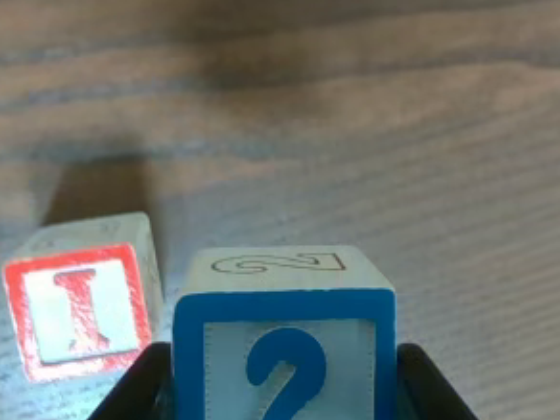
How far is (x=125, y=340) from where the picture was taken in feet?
0.48

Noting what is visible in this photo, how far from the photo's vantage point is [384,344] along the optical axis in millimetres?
81

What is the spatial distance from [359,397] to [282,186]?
3.80 inches

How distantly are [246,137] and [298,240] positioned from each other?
0.03 meters

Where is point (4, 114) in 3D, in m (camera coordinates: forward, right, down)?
(0.161, -0.072, -0.025)

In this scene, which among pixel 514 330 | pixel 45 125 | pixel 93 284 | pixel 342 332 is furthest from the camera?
pixel 514 330

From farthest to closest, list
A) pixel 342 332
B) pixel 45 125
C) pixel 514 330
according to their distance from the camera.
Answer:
pixel 514 330, pixel 45 125, pixel 342 332

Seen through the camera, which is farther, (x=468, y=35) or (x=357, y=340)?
(x=468, y=35)

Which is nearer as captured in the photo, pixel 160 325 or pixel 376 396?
pixel 376 396

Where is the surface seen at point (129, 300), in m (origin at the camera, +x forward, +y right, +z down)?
(0.144, -0.034, 0.020)

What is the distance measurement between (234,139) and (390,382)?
0.10 meters

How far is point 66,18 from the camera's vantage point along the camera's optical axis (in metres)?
0.16

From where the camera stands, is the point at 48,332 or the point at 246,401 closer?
the point at 246,401

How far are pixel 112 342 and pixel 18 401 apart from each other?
5.5 centimetres

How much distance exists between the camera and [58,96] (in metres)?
0.16

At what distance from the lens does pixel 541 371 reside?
0.19 metres

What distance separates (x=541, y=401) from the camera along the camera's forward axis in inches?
7.71

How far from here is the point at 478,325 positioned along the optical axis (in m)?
0.19

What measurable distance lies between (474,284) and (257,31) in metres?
0.10

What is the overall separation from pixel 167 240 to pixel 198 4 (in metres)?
0.06

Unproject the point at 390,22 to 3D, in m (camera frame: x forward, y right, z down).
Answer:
(0.164, 0.030, -0.051)

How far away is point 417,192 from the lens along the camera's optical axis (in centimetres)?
17.6

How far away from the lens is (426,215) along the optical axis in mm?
178
